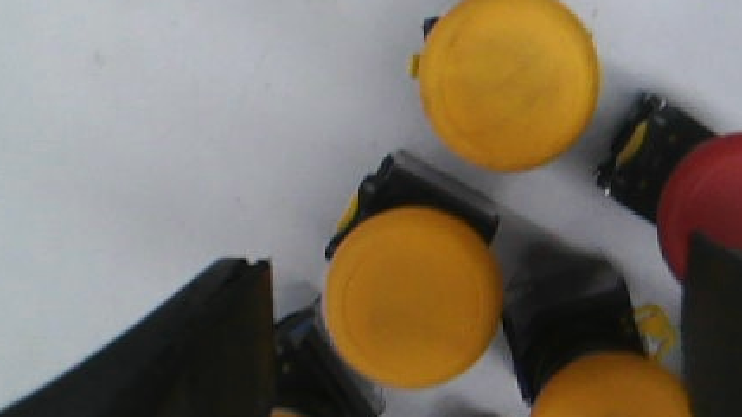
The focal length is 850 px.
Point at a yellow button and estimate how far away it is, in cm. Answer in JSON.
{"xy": [507, 66], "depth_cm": 17.7}
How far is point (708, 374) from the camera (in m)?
0.116
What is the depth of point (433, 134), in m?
0.253
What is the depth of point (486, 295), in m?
0.182
